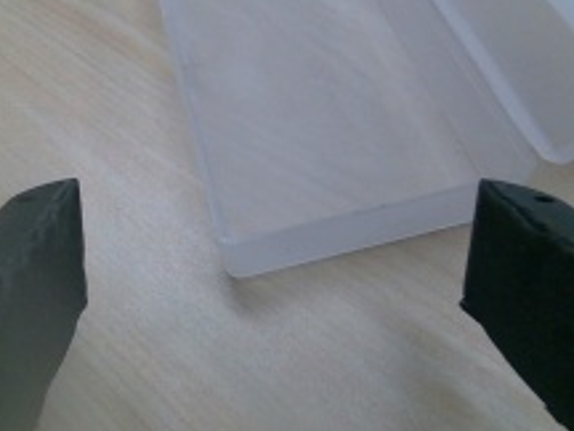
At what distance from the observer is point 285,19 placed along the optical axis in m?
0.181

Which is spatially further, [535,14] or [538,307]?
[535,14]

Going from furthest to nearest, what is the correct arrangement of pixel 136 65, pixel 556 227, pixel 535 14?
pixel 136 65, pixel 535 14, pixel 556 227

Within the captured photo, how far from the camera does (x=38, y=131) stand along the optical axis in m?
0.158

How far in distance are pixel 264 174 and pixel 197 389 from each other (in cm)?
5.7

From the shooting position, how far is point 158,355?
0.126 m

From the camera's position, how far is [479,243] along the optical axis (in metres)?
0.097

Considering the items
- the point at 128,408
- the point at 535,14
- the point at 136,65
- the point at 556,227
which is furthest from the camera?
the point at 136,65

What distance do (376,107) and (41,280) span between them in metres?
0.111

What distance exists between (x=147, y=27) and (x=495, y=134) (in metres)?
0.109

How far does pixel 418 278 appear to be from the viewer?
0.137 meters

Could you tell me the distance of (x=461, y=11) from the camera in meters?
0.164

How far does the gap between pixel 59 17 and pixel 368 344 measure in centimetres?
14.3

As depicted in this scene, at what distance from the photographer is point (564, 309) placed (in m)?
0.079

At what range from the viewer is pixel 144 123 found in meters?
0.159

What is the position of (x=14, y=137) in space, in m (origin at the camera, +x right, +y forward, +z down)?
(-0.078, 0.157, -0.022)

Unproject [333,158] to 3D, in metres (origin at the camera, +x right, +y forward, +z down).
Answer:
(0.012, 0.153, -0.015)

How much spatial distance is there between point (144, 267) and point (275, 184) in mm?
39

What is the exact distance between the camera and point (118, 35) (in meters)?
0.178

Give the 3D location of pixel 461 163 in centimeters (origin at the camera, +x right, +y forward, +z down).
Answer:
(4.4, 15.3, -1.4)

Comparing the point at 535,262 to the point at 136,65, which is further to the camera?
the point at 136,65

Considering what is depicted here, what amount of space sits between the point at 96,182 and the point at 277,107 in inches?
2.13
